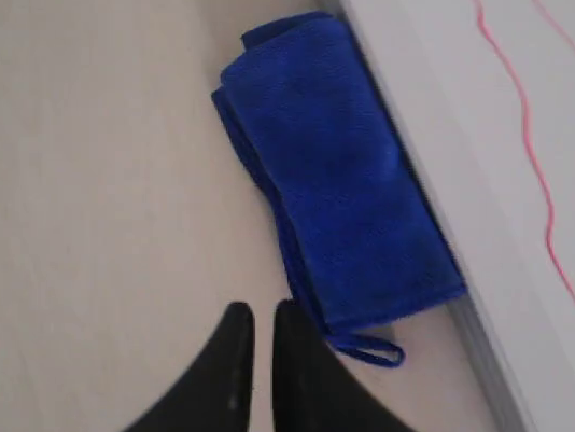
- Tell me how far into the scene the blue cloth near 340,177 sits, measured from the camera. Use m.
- Depth: 0.237 m.
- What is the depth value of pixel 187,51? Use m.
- It's 0.294 m away.
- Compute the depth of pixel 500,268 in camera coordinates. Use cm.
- Roughly 26.6 cm from the viewpoint.
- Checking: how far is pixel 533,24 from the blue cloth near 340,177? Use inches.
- Approximately 5.9 in.
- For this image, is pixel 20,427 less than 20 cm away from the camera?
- no
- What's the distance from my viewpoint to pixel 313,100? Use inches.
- It's roughly 9.6 in from the lens.
